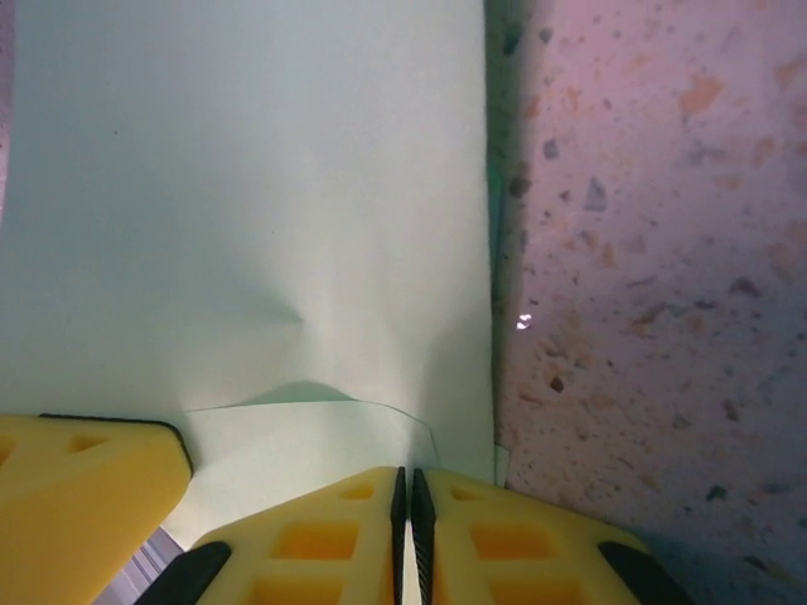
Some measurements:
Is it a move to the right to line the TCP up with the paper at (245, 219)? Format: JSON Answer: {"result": false}
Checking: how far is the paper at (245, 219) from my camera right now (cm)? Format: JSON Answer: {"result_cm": 8.6}
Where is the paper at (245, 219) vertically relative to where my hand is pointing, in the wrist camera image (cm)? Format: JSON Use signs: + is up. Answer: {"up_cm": 4.8}
